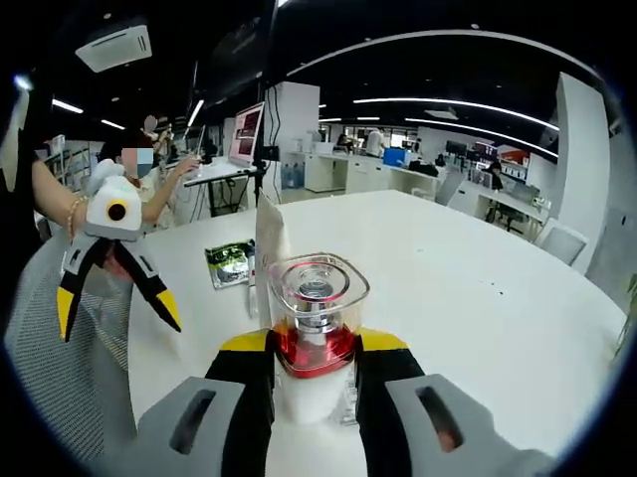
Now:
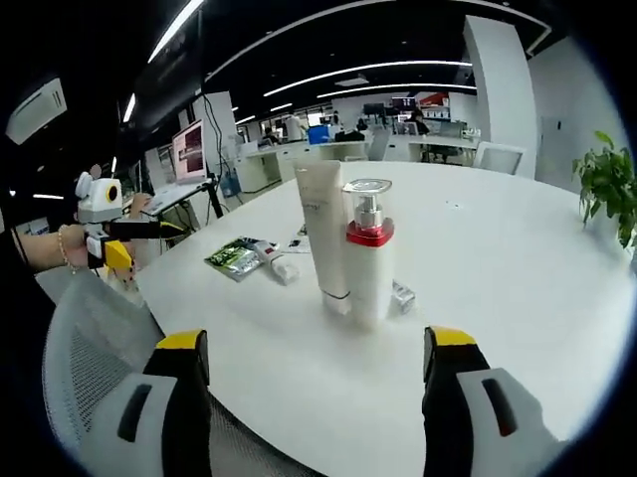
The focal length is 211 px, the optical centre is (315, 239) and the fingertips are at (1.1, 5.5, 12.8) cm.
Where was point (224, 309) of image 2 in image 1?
[185, 312]
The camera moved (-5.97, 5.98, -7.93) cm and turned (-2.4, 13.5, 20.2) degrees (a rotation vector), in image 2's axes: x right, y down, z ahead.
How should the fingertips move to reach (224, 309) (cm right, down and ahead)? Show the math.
Same point in image 1: (185, 312)
Lens distortion: too large to triangulate
Depth by eye ≈ 30.1 cm
Right of the camera ≈ -14.5 cm
Down from the camera ≈ 11.1 cm
From the fingertips = (right, down, depth) - fingertips = (-14.5, 11.1, 30.1) - (1.1, 5.5, 12.8) = (-15.6, 5.6, 17.3) cm
Between the fingers? no
